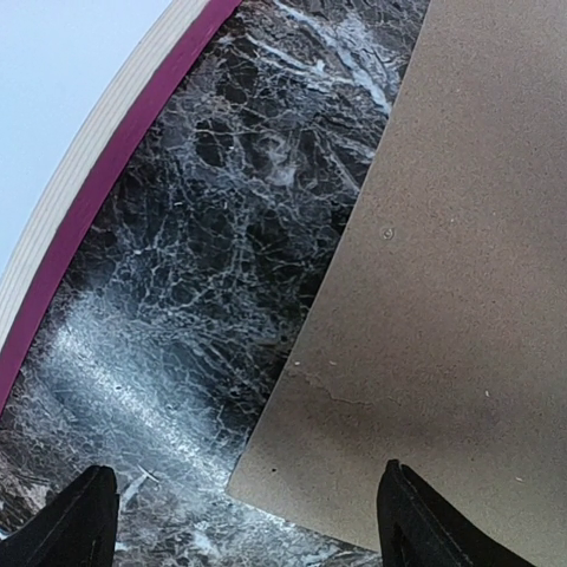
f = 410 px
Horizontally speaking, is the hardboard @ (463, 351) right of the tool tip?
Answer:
Yes.
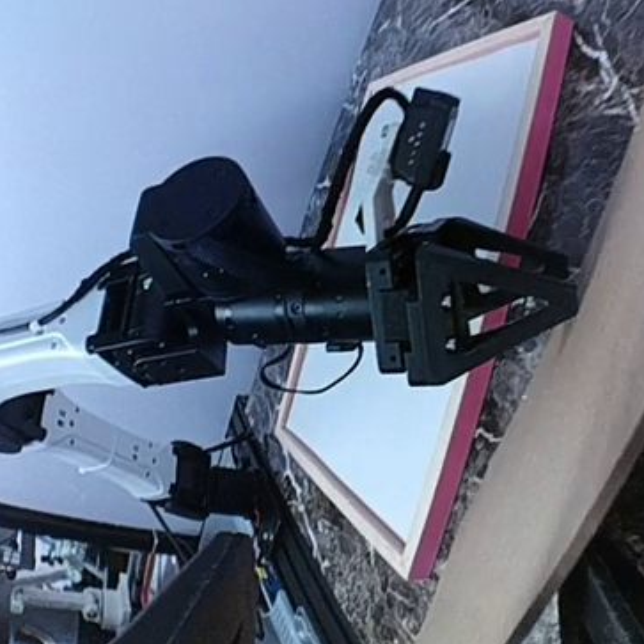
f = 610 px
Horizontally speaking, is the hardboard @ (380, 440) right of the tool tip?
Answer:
No.
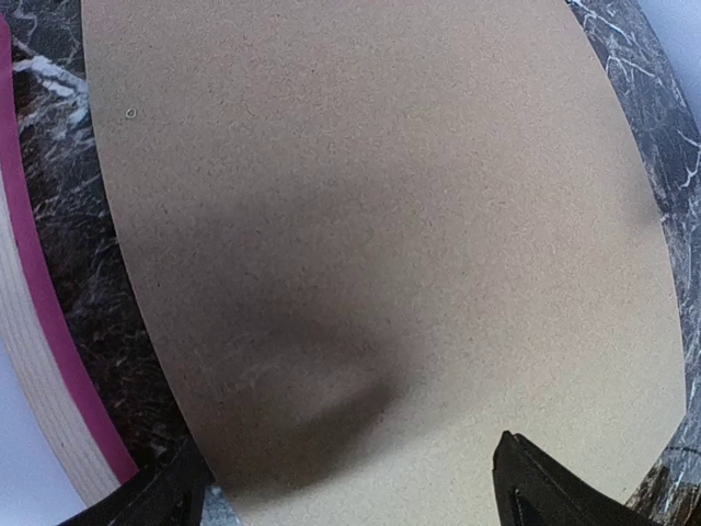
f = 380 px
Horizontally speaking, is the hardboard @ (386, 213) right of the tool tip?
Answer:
Yes.
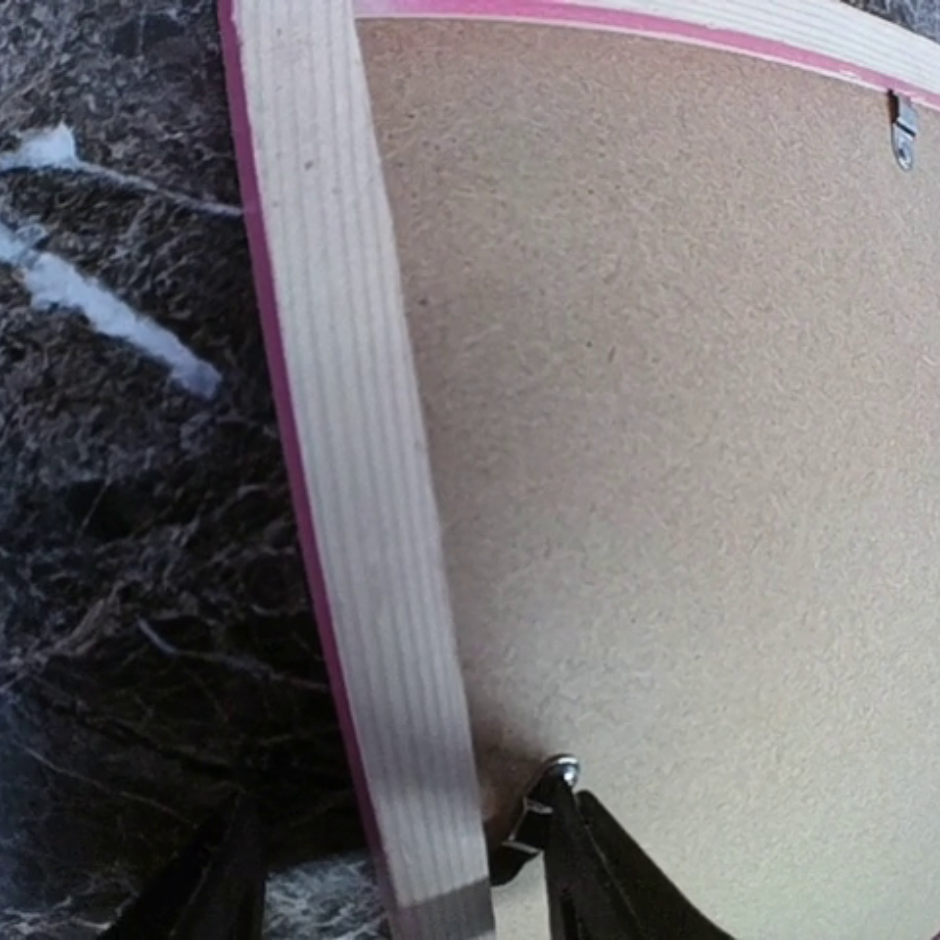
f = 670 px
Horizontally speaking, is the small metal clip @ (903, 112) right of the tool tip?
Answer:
Yes.
